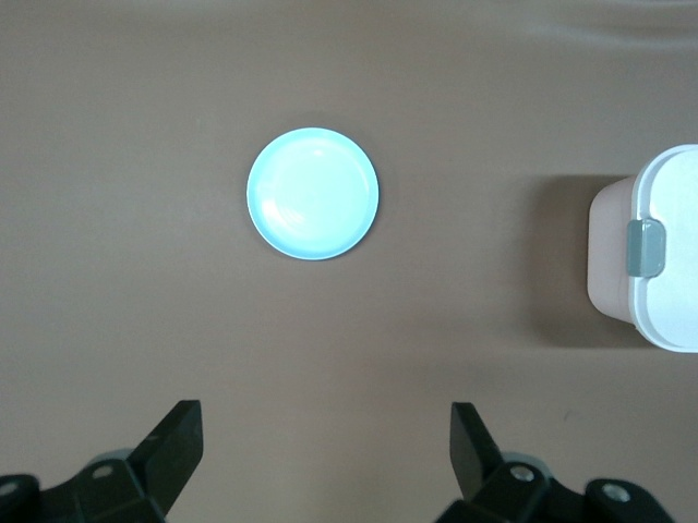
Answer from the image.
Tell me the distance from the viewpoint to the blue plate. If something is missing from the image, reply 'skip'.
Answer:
Approx. 0.605 metres.
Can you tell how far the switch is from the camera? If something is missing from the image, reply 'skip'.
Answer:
skip
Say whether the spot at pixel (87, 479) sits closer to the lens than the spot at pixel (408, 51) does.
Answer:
Yes.
